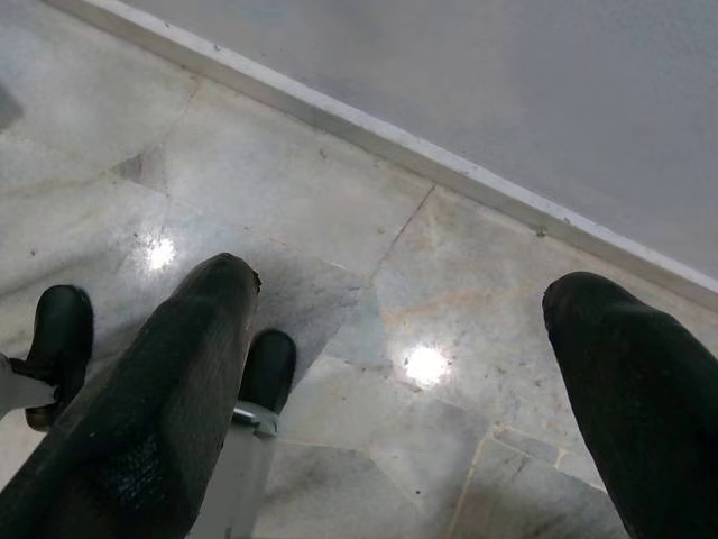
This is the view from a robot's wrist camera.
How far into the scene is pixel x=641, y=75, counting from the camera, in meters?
0.292 meters.
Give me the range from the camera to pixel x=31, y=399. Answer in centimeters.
52.8 centimeters.
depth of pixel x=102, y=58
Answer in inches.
24.3 inches.
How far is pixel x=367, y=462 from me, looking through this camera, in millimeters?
646 millimeters.
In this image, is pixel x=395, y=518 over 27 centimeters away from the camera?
Yes.
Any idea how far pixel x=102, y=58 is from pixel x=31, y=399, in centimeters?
44.8 centimeters.
